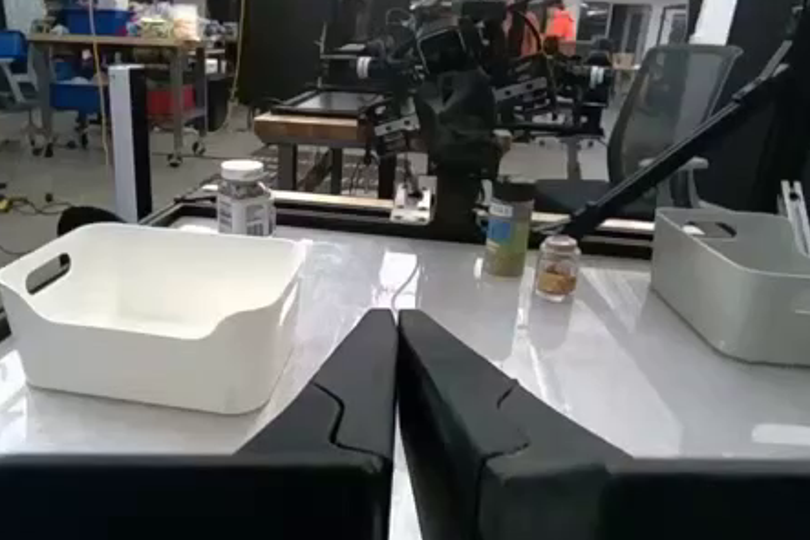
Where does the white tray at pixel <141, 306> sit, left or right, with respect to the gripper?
left

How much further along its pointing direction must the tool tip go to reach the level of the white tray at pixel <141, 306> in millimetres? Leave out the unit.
356

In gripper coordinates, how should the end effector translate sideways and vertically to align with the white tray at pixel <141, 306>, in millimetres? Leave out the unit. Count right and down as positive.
(-186, 174)

